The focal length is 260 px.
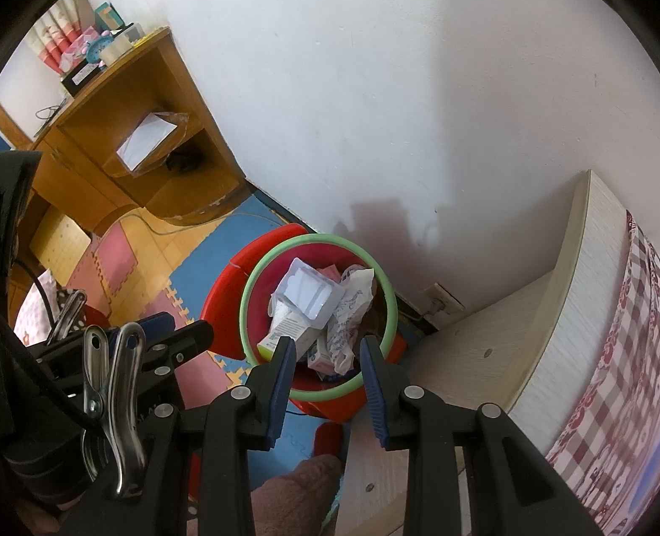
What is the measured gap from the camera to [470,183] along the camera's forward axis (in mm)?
251

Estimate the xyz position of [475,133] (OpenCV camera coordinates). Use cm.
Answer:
(13.8, -13.0, 19.5)

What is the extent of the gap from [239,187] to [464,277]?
896 mm

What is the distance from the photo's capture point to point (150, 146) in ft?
2.135

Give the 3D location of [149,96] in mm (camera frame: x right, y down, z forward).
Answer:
(-710, -687, 665)

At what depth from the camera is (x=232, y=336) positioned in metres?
0.441

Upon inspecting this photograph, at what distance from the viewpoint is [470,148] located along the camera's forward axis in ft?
0.703

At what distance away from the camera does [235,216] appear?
40.92 inches

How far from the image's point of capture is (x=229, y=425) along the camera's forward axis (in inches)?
2.34

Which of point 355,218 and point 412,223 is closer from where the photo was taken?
point 412,223

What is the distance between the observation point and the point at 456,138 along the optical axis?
0.219 m

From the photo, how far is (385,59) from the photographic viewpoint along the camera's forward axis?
0.192m

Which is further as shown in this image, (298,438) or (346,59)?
(298,438)

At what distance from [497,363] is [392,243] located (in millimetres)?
345

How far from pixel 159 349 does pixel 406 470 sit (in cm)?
23.3

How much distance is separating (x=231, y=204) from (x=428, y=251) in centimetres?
86.3

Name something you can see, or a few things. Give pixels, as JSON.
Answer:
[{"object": "teal alarm clock", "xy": [93, 51]}, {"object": "clear sleeve", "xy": [145, 140]}, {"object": "brown wooden desk", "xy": [130, 104]}]

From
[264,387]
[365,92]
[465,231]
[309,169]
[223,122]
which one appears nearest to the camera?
[264,387]
